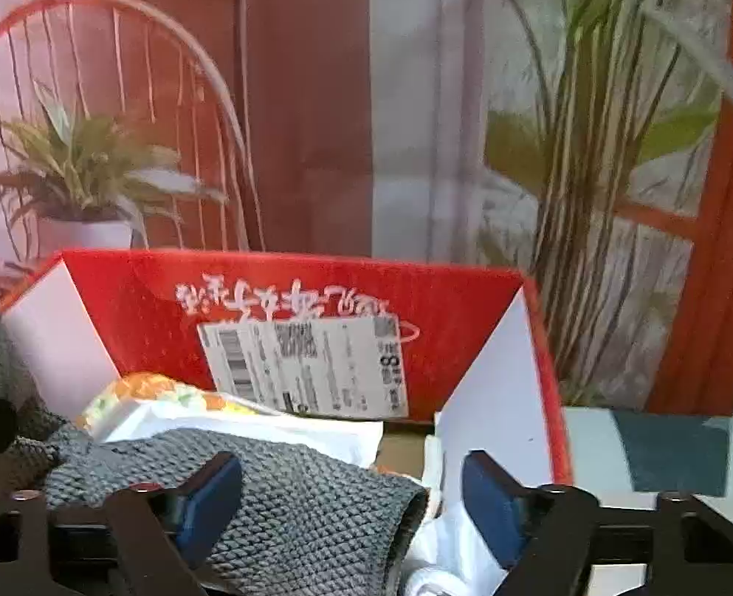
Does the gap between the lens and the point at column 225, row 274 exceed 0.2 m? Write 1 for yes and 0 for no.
1
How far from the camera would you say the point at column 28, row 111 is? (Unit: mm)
roughly 504 mm
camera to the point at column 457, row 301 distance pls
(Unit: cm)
roughly 31.8 cm
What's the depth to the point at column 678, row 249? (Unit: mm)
roughly 426 mm
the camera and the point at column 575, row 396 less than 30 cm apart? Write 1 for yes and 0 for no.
0
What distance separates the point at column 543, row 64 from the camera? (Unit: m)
roughly 0.388 m
